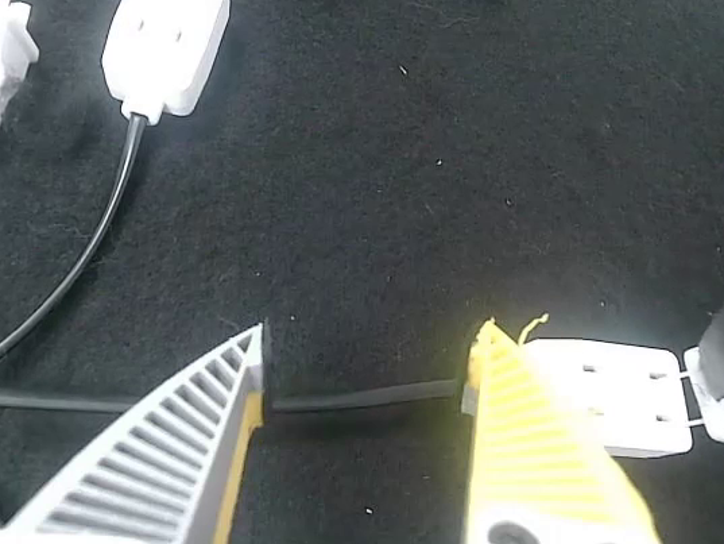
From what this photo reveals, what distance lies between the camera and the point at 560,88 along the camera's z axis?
25.5 cm

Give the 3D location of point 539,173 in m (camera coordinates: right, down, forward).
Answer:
(0.066, -0.037, 0.233)

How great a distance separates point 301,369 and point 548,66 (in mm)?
169

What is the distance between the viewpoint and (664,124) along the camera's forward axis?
261 mm

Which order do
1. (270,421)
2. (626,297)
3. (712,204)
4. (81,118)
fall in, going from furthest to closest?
(712,204)
(626,297)
(81,118)
(270,421)

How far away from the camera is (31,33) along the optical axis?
199mm

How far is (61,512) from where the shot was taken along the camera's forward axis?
0.257 ft

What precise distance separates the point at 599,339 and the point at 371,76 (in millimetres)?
124

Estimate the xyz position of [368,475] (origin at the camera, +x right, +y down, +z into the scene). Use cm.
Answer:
(0.2, 5.6, 17.0)

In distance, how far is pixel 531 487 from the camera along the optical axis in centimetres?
8.8

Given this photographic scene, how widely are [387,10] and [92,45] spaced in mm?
116

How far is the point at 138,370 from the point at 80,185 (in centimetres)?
6.1

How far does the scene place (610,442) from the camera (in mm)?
171

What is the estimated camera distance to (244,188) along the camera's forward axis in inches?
7.79

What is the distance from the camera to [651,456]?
0.194m

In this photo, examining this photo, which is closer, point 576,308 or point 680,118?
point 576,308

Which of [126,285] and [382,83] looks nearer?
[126,285]

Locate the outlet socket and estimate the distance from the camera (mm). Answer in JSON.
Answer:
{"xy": [615, 396], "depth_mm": 176}

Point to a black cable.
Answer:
(345, 404)

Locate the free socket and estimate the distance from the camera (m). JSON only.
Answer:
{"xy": [166, 15], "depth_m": 0.193}
